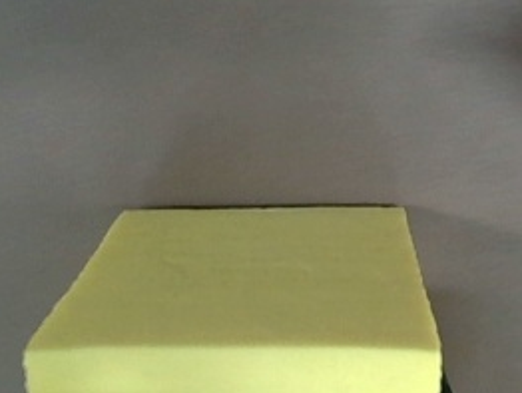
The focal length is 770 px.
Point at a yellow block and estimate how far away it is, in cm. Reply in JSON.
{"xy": [236, 368], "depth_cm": 11.1}
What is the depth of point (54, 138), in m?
0.17
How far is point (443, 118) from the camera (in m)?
0.17
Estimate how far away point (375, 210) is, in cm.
16.7
